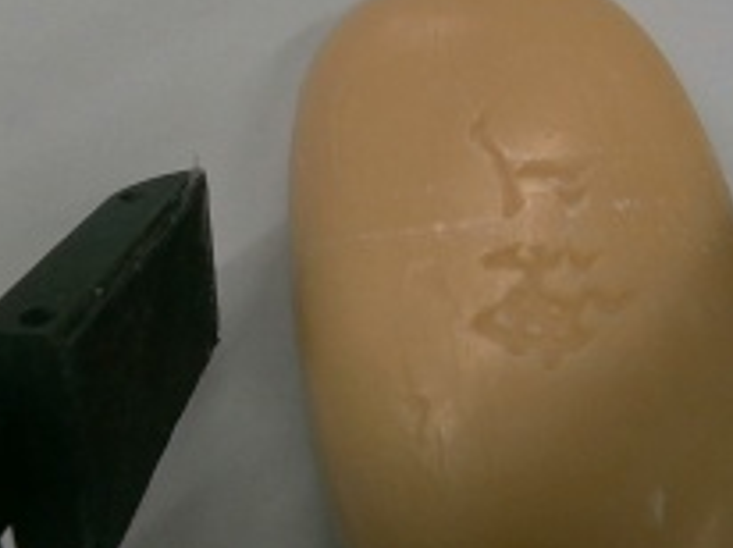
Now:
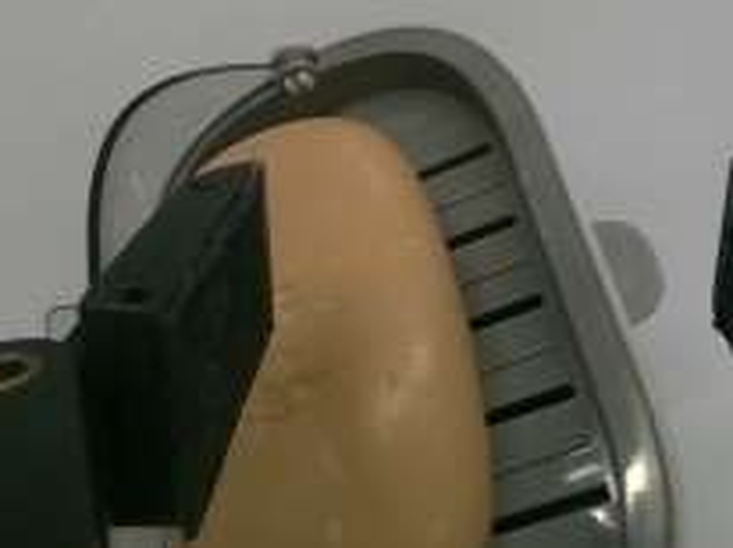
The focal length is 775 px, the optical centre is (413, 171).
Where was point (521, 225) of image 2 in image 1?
moved
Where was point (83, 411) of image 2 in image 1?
on the gripper
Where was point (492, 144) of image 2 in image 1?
moved
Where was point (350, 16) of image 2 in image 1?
out of view
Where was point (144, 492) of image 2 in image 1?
on the gripper
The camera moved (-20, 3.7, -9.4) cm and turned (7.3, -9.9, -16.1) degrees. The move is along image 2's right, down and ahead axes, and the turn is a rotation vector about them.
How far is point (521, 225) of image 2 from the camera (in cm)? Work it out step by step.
Same point in image 1: it moved, so can't triangulate
Estimated depth ≈ 14.7 cm
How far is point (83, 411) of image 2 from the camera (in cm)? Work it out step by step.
Same point in image 1: it moves with the camera, so can't triangulate
Estimated depth ≈ 6.2 cm
